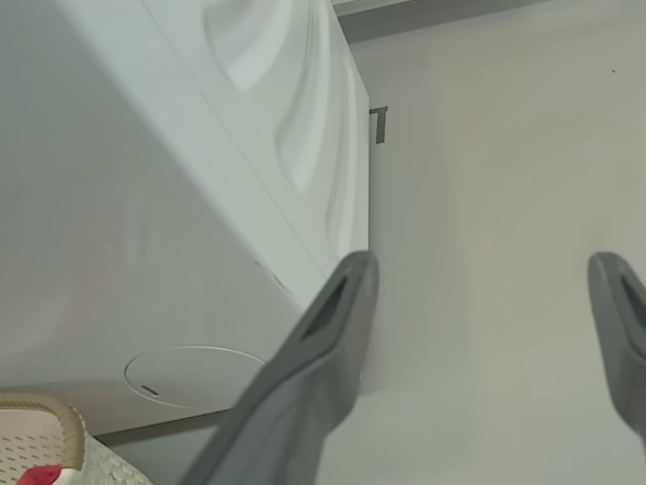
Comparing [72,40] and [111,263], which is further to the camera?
[111,263]

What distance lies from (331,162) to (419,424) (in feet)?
0.806

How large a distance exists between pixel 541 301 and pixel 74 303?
0.354m

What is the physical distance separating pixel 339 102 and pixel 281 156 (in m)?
0.223

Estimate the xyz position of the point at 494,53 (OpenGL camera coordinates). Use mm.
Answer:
(241, 274, -751)

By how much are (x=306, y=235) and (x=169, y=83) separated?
0.151 m

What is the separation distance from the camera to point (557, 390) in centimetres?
40.1

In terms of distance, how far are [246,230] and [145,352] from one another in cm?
14.0

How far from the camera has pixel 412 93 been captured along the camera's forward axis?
750mm

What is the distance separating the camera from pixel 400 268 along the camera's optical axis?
0.550 metres

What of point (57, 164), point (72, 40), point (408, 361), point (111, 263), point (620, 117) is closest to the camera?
point (72, 40)

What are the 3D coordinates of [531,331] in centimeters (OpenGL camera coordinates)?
(17.9, -7.8, -44.4)

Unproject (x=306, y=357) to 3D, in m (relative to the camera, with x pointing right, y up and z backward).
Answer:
(-0.002, -0.017, -0.084)

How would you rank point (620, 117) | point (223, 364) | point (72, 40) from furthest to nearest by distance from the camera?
point (620, 117) → point (223, 364) → point (72, 40)

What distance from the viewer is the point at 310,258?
399 millimetres

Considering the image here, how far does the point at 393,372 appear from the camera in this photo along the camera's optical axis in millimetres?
473

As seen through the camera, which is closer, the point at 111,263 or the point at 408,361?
the point at 111,263

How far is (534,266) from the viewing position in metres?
0.489

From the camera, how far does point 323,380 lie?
83 mm

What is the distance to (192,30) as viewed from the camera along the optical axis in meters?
0.316

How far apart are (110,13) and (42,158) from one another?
0.077 meters

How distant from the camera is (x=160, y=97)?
27.2 centimetres

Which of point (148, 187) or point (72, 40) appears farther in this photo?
point (148, 187)
